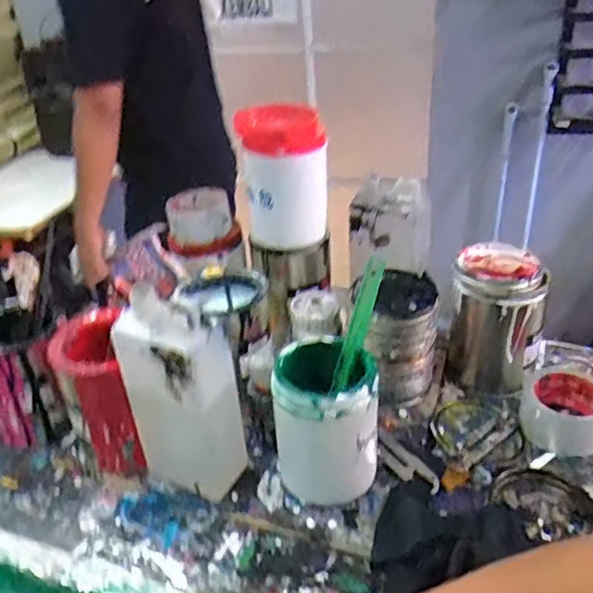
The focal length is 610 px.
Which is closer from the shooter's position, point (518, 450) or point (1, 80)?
point (518, 450)

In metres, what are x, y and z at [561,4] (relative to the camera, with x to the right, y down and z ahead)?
(0.747, -0.823, 1.708)

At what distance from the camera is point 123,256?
0.737 m

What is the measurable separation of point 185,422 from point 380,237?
35.1 centimetres

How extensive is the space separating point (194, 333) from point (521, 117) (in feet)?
5.123

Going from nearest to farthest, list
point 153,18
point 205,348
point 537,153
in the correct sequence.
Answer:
1. point 205,348
2. point 153,18
3. point 537,153

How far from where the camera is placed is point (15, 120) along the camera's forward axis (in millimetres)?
2021

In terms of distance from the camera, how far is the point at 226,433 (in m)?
0.586

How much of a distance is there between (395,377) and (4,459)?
1.537 ft

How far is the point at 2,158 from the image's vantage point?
1.974 meters

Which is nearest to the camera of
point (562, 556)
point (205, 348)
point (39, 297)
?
point (562, 556)

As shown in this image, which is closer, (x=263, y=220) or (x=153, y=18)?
(x=263, y=220)

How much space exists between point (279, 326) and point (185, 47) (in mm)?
814

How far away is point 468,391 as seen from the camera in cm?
80.2

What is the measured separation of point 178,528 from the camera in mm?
611

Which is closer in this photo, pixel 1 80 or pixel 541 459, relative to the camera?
pixel 541 459

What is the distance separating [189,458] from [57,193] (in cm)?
170.0

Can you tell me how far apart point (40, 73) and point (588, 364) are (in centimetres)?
185.3

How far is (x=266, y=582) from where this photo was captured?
0.561 metres

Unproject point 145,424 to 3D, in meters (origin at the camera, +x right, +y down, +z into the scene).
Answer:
(-0.154, 0.130, 0.617)

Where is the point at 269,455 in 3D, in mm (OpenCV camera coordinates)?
(-30, 172, 655)

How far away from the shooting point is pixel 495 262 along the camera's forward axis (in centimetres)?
74.4

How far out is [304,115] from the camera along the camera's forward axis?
74.6 cm
